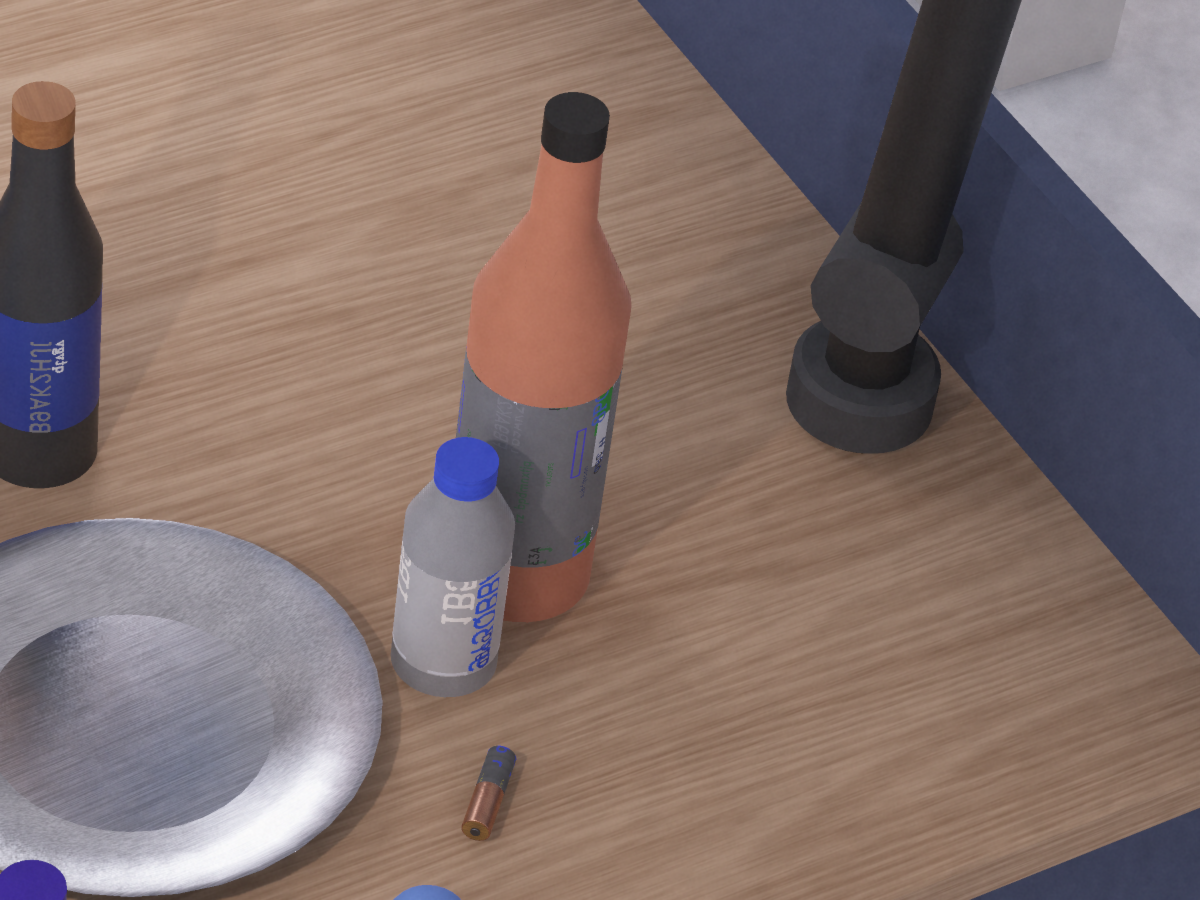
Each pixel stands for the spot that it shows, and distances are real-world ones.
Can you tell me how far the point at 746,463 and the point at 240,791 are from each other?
35.5 cm

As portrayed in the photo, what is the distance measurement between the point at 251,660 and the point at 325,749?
2.87 inches

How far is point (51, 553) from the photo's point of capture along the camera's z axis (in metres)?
2.002

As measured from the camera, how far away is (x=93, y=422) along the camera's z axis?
2050 mm

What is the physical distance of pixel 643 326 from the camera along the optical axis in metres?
2.190

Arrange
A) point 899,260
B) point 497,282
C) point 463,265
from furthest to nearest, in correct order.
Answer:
point 463,265
point 899,260
point 497,282

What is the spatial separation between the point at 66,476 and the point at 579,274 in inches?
12.91

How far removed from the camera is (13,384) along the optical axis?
2006 mm

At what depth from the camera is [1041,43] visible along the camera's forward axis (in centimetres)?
348.4

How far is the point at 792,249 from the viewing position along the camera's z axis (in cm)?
224.8

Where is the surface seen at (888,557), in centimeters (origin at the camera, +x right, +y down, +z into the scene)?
(14.9, 5.5, 208.5)

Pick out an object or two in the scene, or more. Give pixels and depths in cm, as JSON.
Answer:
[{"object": "battery", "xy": [488, 793], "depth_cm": 192.4}, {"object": "bottle", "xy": [47, 299], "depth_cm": 196.5}]

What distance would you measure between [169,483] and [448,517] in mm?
217

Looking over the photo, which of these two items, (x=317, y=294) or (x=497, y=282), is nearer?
(x=497, y=282)

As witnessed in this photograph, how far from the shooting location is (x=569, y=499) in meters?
1.970

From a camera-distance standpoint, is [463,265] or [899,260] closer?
[899,260]

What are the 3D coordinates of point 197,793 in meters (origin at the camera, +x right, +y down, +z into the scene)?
(-0.191, 0.163, 1.918)

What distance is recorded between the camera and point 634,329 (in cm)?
218.8
